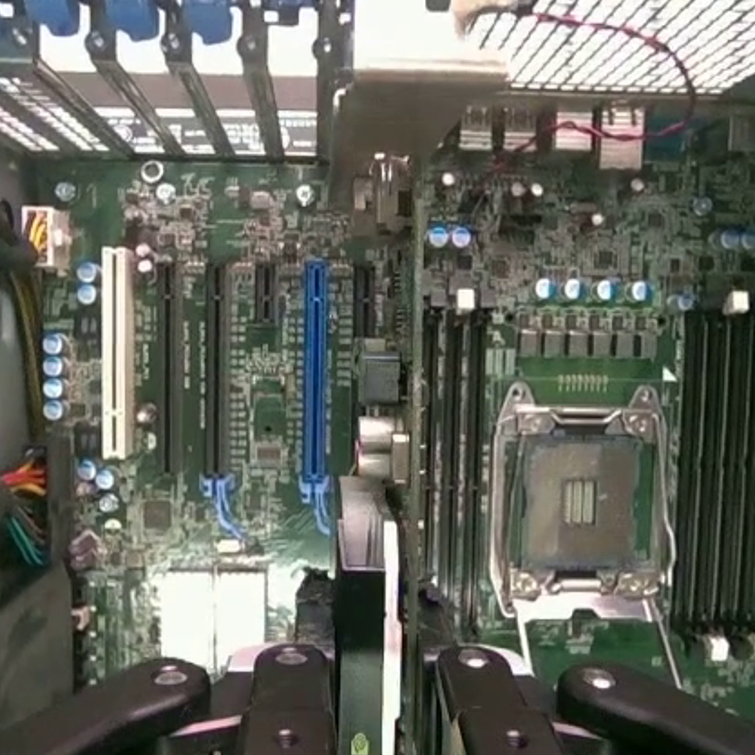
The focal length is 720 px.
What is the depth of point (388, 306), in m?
0.304
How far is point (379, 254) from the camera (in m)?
0.304
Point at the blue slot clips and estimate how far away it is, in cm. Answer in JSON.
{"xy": [57, 2], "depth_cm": 17.7}
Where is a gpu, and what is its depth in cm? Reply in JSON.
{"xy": [363, 609], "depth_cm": 12.6}
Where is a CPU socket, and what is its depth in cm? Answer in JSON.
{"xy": [583, 500], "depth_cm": 31.2}
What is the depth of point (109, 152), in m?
0.288
